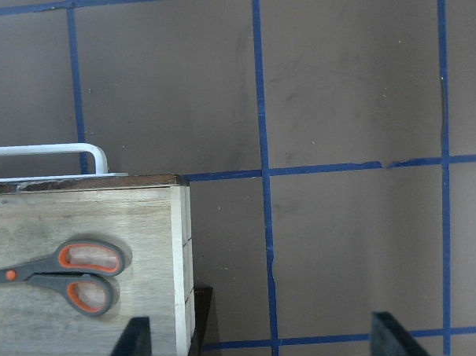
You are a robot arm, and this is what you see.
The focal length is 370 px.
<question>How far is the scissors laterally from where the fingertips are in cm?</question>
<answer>17.9cm left</answer>
